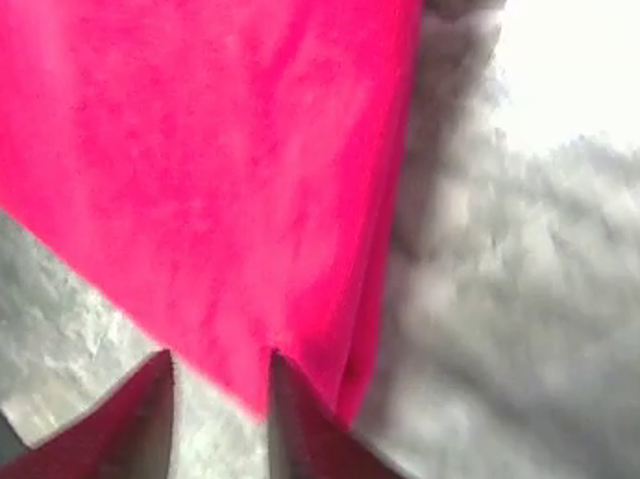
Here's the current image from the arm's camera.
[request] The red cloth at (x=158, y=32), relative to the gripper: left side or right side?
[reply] left
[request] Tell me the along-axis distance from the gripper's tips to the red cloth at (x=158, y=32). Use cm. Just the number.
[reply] 6.5
